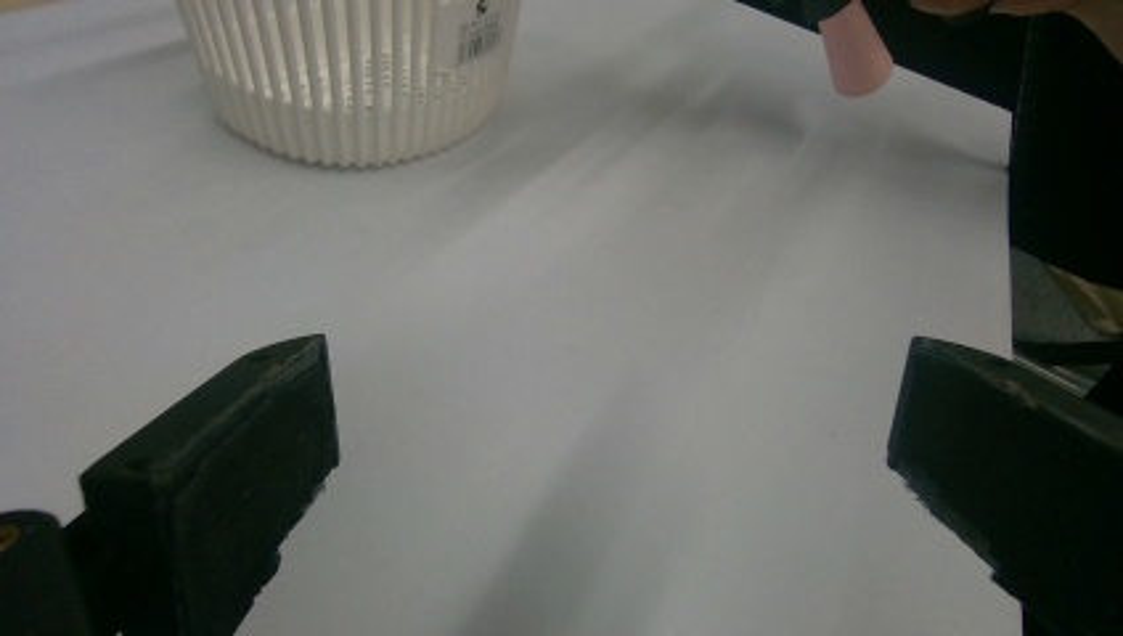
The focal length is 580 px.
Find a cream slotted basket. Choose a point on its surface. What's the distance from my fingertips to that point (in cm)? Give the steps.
Where the fingertips would meet: at (610, 356), depth ~ 11.4 cm
Cream slotted basket: at (356, 83), depth ~ 22.7 cm
Forward = object depth - fingertip depth = 22.7 - 11.4 = 11.3 cm
Right of the fingertips ~ -9.1 cm
Down from the fingertips ~ -10.1 cm
Straight-line distance = sqrt(forward**2 + right**2 + down**2) = sqrt(11.3**2 + (-9.1)**2 + (-10.1)**2) = 17.7 cm
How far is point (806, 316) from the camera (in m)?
0.260
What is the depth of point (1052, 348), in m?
1.353
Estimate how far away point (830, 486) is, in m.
0.203
